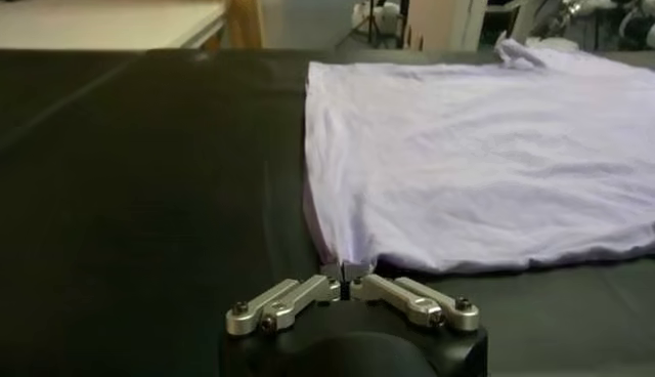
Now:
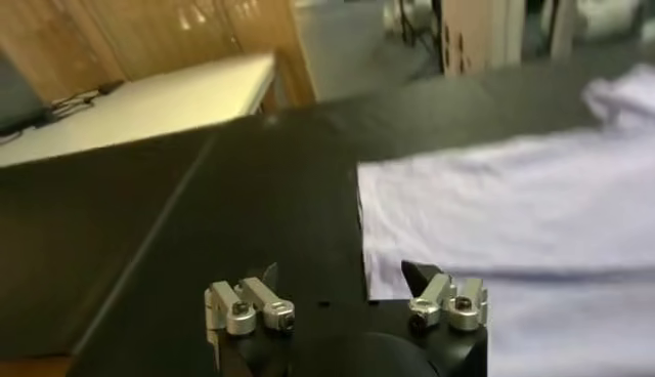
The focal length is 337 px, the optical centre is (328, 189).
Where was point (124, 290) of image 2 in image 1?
out of view
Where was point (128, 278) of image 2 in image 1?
out of view
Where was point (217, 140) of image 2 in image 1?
[131, 65]
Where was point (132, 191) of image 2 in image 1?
out of view
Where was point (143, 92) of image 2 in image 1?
[57, 8]
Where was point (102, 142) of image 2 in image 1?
out of view
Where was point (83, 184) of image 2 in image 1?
out of view
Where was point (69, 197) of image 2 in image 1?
out of view
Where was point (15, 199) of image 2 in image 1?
out of view
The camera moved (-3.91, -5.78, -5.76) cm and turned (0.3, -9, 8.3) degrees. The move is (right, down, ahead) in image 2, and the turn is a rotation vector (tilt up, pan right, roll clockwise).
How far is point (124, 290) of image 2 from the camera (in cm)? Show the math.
Same point in image 1: out of view, so can't triangulate
Estimated depth ~ 38.8 cm
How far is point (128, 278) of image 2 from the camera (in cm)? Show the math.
Same point in image 1: out of view, so can't triangulate
Estimated depth ~ 40.2 cm
